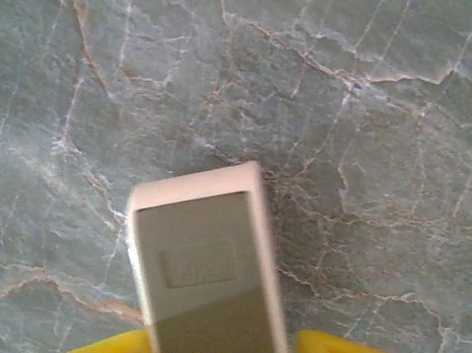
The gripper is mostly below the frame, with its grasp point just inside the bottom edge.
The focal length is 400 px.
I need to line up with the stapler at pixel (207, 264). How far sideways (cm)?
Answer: 0.4 cm to the left
